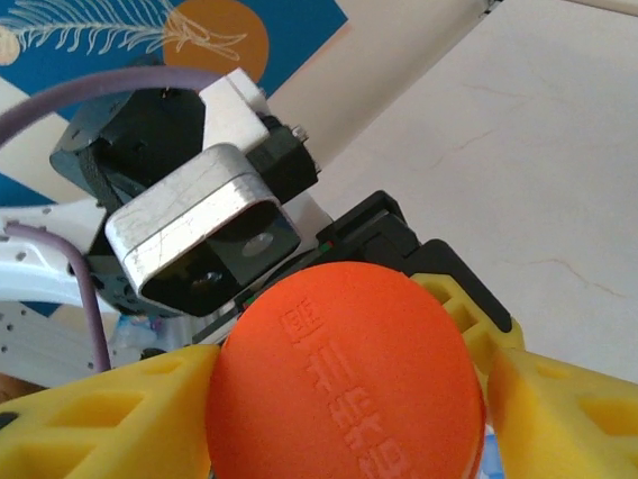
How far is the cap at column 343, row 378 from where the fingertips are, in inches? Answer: The fingertips are 0.7in from the cap at column 343, row 378.
